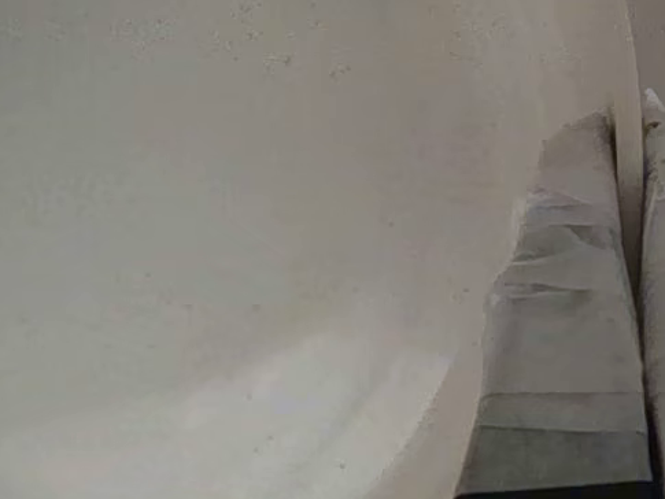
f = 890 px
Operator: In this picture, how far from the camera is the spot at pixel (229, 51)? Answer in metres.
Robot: approximately 0.178 metres
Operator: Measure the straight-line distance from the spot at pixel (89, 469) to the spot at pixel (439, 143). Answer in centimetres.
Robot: approximately 10.0 centimetres
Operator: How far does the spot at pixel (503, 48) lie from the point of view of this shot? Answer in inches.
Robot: approximately 5.9 inches
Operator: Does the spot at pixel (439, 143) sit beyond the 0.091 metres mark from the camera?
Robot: yes
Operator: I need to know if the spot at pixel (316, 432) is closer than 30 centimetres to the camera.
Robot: yes
